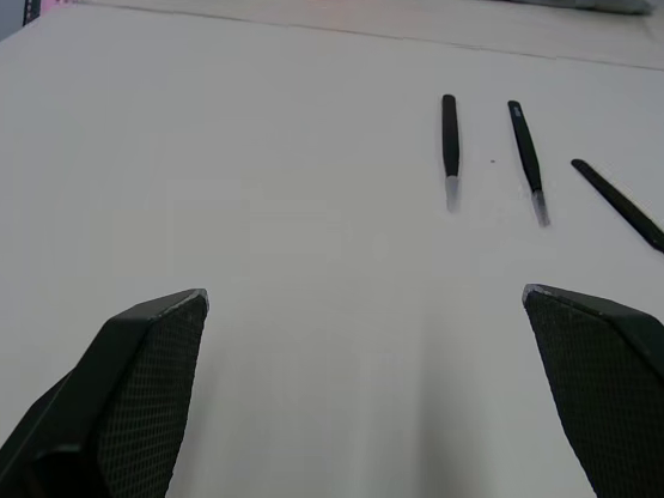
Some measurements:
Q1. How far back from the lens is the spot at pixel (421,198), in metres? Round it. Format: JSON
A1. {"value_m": 0.24}

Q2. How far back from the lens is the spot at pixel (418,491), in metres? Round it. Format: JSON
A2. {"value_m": 0.14}

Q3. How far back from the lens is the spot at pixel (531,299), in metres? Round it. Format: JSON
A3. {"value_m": 0.10}

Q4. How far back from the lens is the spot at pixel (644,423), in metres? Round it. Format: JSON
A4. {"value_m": 0.07}

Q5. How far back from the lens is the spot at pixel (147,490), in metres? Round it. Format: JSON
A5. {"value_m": 0.07}

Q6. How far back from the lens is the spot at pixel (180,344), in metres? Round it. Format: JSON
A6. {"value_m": 0.09}

